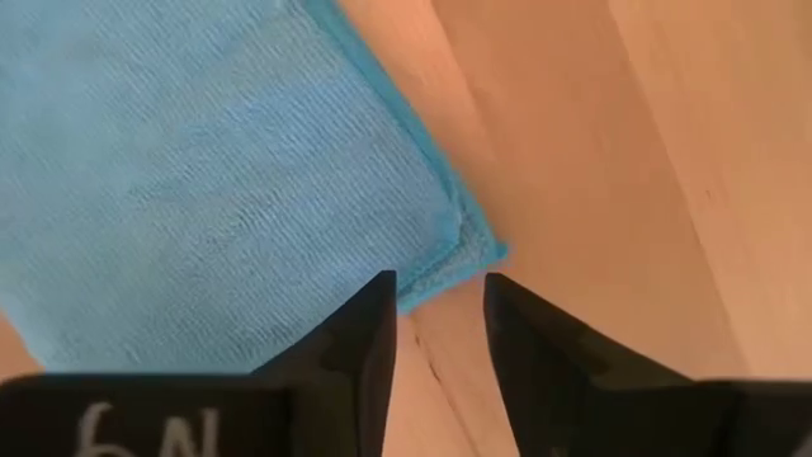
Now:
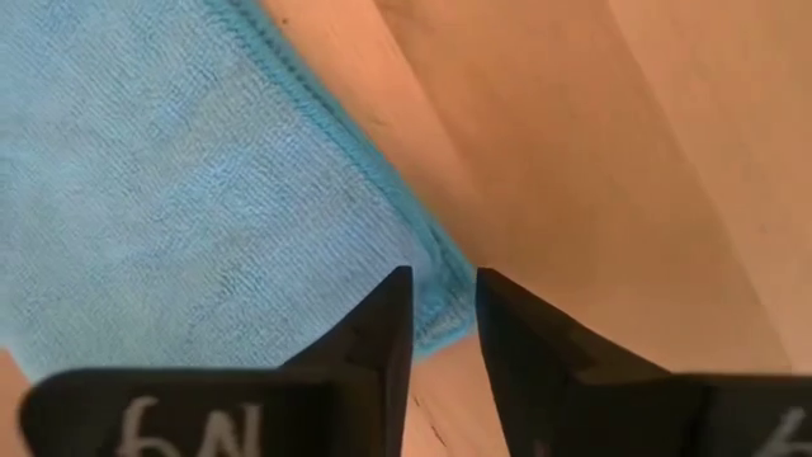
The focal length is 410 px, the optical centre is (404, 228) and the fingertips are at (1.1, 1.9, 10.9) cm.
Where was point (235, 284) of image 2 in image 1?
[254, 219]
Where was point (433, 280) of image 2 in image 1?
[449, 219]
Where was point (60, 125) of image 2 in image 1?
[78, 44]
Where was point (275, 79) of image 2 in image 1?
[323, 23]
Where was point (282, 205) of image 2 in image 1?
[313, 142]
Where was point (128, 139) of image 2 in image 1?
[157, 64]
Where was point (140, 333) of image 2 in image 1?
[142, 264]
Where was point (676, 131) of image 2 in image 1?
[652, 106]
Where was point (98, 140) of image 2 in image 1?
[121, 62]
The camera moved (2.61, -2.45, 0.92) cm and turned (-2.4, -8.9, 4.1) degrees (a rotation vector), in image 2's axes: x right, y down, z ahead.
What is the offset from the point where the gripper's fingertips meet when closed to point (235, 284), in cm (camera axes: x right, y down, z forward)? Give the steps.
Match in image 1: (254, 219)
Lens distortion: small
Corrected for the turn = (254, 219) rotated by (2.4, 8.9, -4.1) degrees = (322, 211)
Disparity in x = 322 − 235 = 87 px
Pixels from centre = 322 − 404 = -82 px
Depth = (focal length × move right − pixels from centre × move ahead) / disparity = (410 × 2.61 − (-82) × 0.92) / 87 = (1070.1 − (-75.44)) / 87 = 1145.54 / 87 = 13.2 cm
Right of the camera = (x − centre x) × depth / focal length = (235 − 404) × 13.2 / 410 = -5.4 cm
Down from the camera = (y − centre y) × depth / focal length = (284 − 228) × 13.2 / 410 = 1.8 cm
From the fingertips = (right, down, depth) − fingertips = (-5.4, 1.8, 13.2) − (1.1, 1.9, 10.9) = (-6.5, -0.1, 2.3) cm
Between the fingers? no
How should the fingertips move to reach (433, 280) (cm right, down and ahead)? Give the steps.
Match in image 1: (449, 219)
Lens distortion: small
Corrected for the turn = (449, 219) rotated by (2.4, 8.9, -4.1) degrees = (514, 196)
Disparity in y = 196 − 280 = -84 px
Pixels from centre = 196 − 228 = -32 px
Depth = (focal length × move down − pixels from centre × move ahead) / disparity = (410 × (-2.45) − (-32) × 0.92) / (-84) = (-1004.5 − (-29.44)) / (-84) = -975.06 / (-84) = 11.6 cm
Right of the camera = (x − centre x) × depth / focal length = (433 − 404) × 11.6 / 410 = 0.8 cm
Down from the camera = (y − centre y) × depth / focal length = (280 − 228) × 11.6 / 410 = 1.5 cm
From the fingertips = (right, down, depth) − fingertips = (0.8, 1.5, 11.6) − (1.1, 1.9, 10.9) = (-0.3, -0.4, 0.7) cm
Between the fingers? maybe
